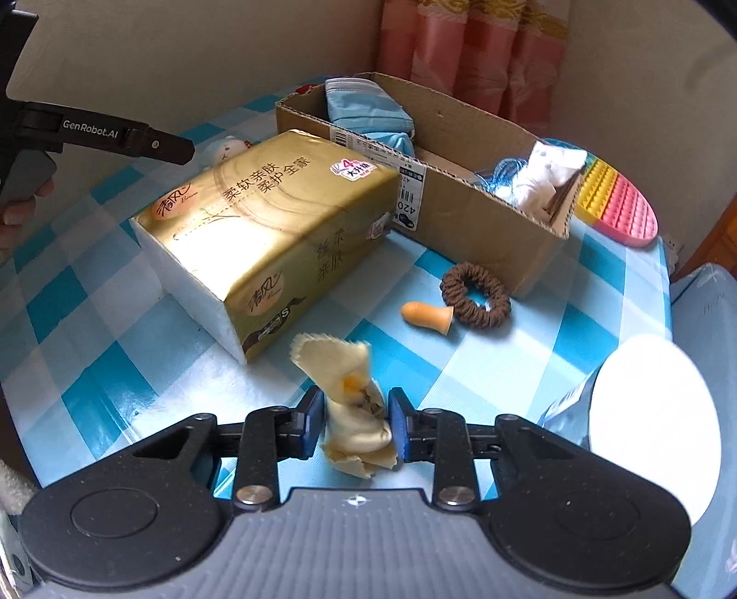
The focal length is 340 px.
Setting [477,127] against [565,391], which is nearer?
[565,391]

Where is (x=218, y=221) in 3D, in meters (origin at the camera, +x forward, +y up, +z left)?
(0.155, 0.047, 0.069)

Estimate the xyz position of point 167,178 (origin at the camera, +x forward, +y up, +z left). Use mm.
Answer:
(279, 135, 186)

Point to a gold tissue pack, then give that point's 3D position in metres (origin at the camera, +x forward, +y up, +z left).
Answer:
(267,221), at (0.156, 0.045, 0.043)

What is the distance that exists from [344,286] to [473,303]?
80mm

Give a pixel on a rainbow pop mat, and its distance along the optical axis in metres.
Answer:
(617, 203), 0.312 metres

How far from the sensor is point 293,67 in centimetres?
40.9

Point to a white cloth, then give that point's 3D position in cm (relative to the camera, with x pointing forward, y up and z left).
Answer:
(548, 175), at (21.7, 10.8, -14.5)

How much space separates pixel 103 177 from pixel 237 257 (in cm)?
29.9

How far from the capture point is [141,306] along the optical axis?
195mm

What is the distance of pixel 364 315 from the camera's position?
0.204 m

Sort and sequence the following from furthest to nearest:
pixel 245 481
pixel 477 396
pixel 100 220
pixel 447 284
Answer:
pixel 100 220, pixel 447 284, pixel 477 396, pixel 245 481

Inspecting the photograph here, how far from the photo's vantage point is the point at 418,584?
0.037 metres

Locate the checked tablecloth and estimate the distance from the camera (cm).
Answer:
[115,323], 18.6 cm

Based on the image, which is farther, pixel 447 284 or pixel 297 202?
pixel 447 284

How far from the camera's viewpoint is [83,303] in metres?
0.192

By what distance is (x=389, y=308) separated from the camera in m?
0.208

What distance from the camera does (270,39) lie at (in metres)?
0.342

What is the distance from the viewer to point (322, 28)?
1.283 feet

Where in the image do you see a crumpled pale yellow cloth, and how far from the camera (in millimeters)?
[353,406], 122 millimeters

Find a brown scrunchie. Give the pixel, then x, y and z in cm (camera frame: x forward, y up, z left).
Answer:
[475,295], at (21.7, 1.4, -7.7)

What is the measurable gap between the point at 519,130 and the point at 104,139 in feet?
1.014

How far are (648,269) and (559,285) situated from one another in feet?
0.527
